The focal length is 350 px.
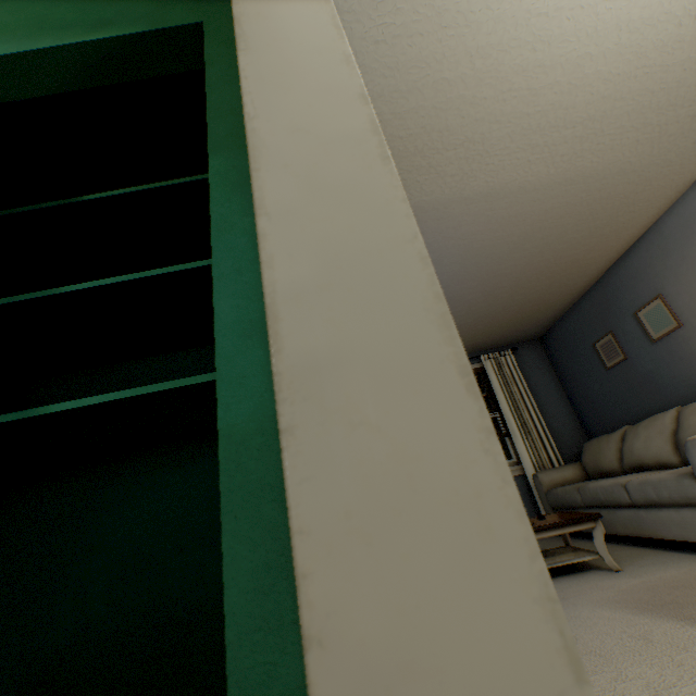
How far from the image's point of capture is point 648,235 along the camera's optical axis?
326 centimetres

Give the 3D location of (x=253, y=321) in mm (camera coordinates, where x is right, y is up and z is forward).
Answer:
(-165, 47, 609)

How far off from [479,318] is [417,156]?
2.61 metres

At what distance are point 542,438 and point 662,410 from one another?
134 centimetres

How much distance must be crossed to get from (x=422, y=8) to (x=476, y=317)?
3.21m

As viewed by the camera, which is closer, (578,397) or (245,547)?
(245,547)

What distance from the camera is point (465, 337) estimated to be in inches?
187

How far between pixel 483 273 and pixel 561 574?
99.5 inches

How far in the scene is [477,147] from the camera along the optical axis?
6.97 ft

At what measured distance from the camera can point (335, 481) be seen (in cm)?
38

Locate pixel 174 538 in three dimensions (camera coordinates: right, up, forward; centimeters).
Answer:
(-57, -62, 114)

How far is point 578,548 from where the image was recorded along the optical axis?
2.66 meters

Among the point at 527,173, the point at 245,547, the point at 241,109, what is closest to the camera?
the point at 245,547

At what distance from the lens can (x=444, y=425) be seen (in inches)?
15.6

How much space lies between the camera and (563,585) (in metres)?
2.25

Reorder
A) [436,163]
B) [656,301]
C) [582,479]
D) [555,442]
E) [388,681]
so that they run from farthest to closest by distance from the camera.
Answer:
[555,442] → [582,479] → [656,301] → [436,163] → [388,681]

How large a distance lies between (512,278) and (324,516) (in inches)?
148

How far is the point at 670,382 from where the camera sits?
3.33 meters

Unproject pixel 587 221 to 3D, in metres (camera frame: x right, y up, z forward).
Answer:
(2.06, 1.09, 2.98)

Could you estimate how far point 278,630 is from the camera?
42 cm

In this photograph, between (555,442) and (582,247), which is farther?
(555,442)

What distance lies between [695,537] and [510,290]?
2.47m

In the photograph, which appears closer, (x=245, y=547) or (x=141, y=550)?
(x=245, y=547)
